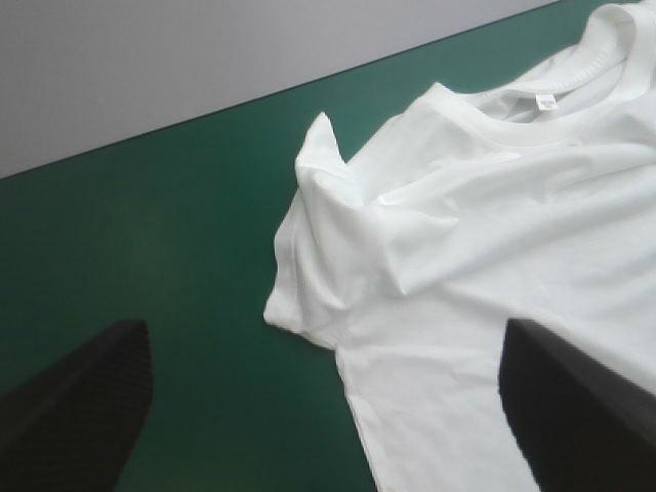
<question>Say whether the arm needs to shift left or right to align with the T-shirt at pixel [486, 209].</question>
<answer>right</answer>
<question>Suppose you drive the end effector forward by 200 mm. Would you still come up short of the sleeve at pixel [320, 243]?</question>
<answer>yes</answer>
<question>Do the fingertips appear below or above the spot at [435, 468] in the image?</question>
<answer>above</answer>
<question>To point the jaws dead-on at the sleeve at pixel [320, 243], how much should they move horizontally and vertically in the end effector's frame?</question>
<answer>2 mm to the left, 85 mm down</answer>
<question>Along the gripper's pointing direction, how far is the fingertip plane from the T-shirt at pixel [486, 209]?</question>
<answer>approximately 270 mm</answer>
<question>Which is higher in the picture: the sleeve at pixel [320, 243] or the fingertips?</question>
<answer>the sleeve at pixel [320, 243]</answer>
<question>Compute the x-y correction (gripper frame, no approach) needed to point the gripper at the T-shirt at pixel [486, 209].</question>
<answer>127 mm to the right, 60 mm down</answer>
